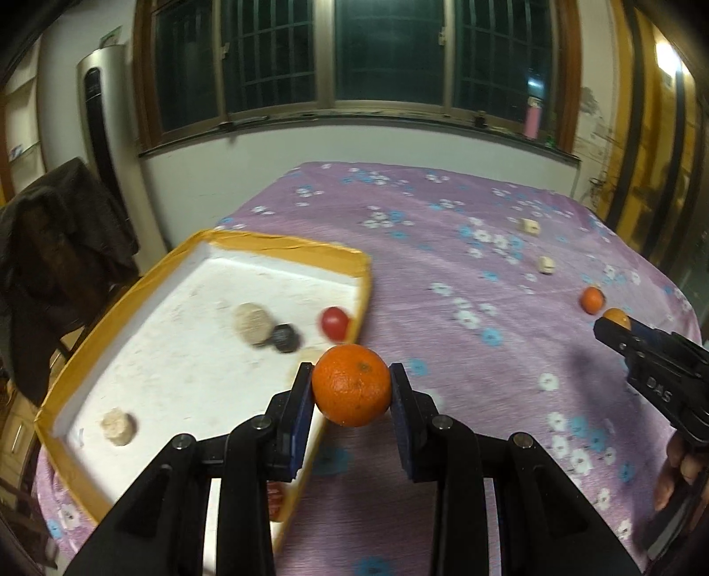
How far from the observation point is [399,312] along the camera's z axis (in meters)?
0.256

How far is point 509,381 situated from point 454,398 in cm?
5.5

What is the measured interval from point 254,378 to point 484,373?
18.5cm

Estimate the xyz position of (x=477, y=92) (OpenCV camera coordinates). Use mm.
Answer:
(645, -1057, 989)

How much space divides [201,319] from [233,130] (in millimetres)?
1353

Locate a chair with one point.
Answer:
[58,231]

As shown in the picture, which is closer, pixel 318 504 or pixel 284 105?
pixel 318 504

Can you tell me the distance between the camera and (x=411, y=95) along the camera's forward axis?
3.416 ft

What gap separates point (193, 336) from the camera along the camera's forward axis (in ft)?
0.726

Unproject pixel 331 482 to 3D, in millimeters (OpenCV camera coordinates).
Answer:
(-12, 113, 143)

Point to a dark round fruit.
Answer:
(285, 338)

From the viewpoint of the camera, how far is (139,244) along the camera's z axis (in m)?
1.338

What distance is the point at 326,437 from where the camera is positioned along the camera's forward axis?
16.6 cm

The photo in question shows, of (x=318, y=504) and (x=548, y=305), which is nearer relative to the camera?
(x=318, y=504)

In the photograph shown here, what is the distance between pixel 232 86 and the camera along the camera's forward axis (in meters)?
1.111

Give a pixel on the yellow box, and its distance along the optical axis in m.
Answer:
(284, 243), 0.283 m

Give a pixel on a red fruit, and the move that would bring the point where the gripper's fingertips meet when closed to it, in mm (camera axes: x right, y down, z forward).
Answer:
[333, 322], offset (-14, -17, 85)

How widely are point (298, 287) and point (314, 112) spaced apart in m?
1.227

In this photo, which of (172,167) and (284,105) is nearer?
(284,105)

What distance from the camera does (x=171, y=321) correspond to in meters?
0.231

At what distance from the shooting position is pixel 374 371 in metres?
0.099
